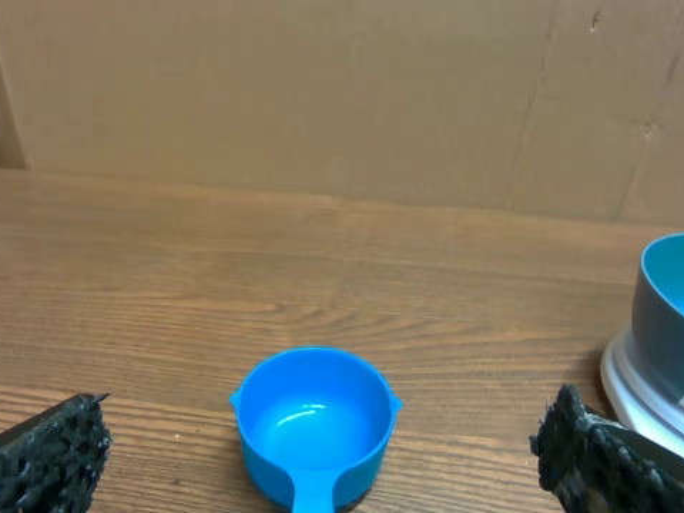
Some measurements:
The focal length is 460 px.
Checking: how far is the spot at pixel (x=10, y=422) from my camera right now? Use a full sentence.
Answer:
The distance from the camera to the spot at pixel (x=10, y=422) is 28.3 cm.
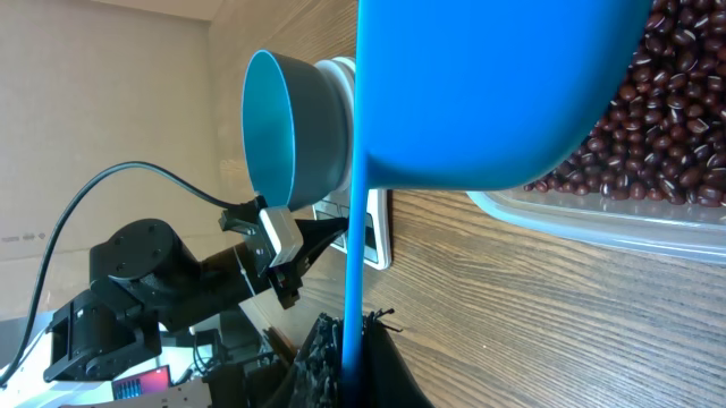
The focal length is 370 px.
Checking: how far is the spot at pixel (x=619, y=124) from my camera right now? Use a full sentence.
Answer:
The distance from the camera to the spot at pixel (x=619, y=124) is 16.7 cm.
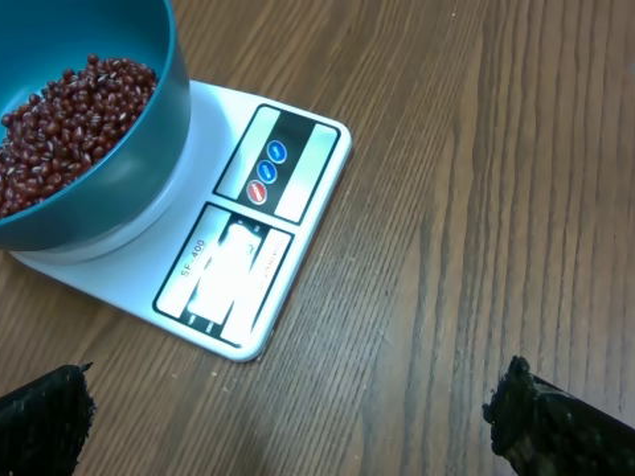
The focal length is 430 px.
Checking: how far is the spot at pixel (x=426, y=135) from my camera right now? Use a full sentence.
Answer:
The distance from the camera to the spot at pixel (x=426, y=135) is 26.9 cm.
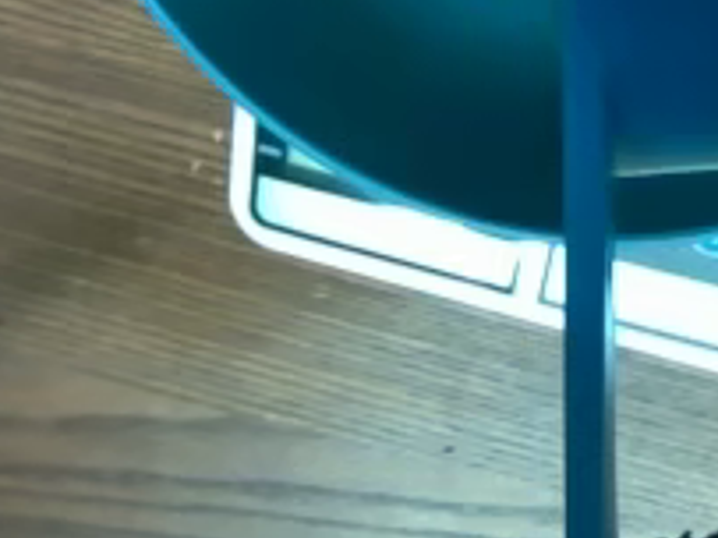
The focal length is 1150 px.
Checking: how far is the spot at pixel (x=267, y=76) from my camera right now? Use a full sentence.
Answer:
The distance from the camera to the spot at pixel (x=267, y=76) is 18.9 cm.
